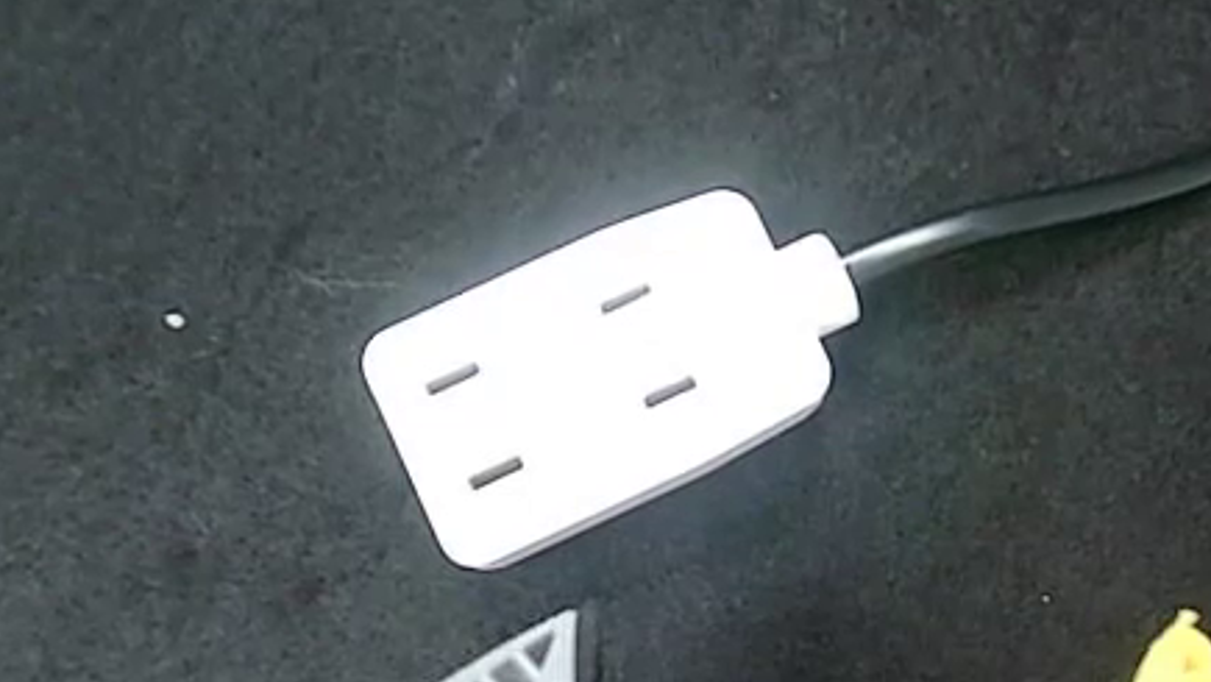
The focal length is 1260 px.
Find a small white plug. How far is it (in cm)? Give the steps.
Location: (613, 368)
Opposite edges: (407, 465), (838, 264)
Span in the image = sqrt((838 - 407)^2 + (465 - 264)^2) = 476 px
Actual span: about 5.6 cm
Depth = focal length * actual span / span in the image = 1260 * 5.6 / 476 = 14.8 cm
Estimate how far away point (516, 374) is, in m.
0.143
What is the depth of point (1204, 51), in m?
0.164
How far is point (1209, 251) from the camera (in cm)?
16.2
